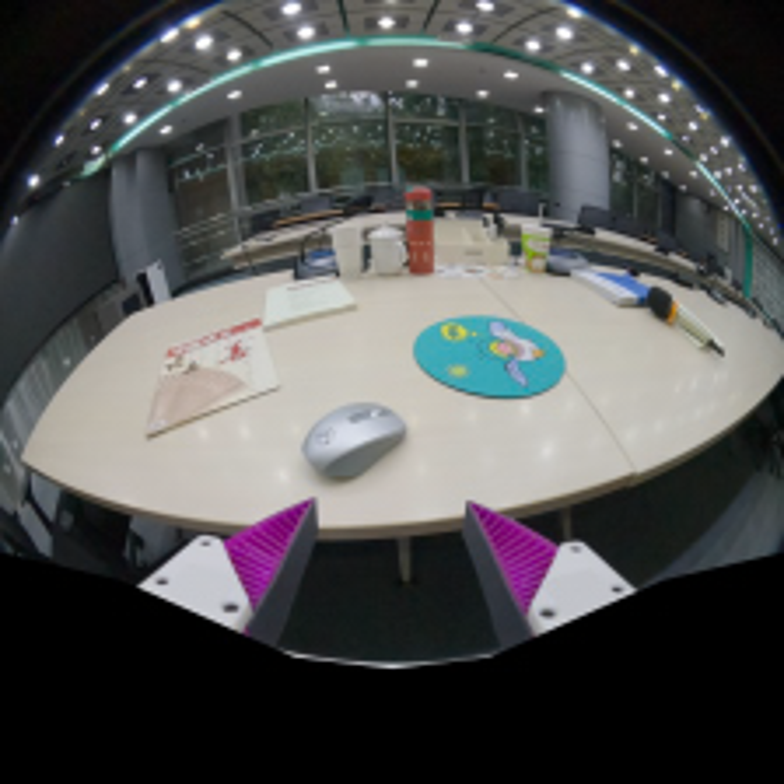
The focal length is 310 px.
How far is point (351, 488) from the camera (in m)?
0.255
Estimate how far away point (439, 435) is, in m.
0.298
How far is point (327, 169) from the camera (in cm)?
408.8
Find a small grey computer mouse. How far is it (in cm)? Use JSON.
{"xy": [348, 439], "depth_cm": 25.8}
